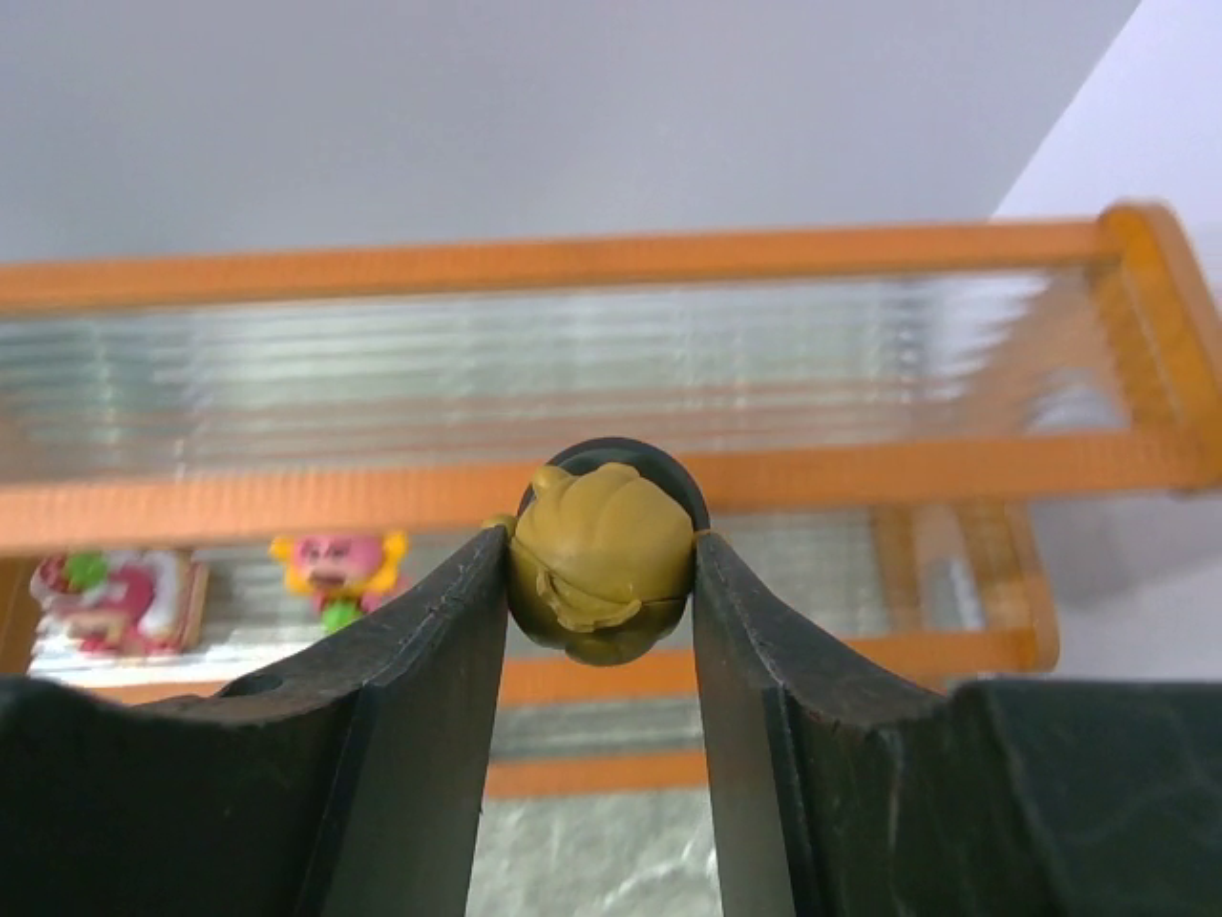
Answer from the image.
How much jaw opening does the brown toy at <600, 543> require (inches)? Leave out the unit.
1.4

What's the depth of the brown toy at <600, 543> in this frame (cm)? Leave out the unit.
12.7

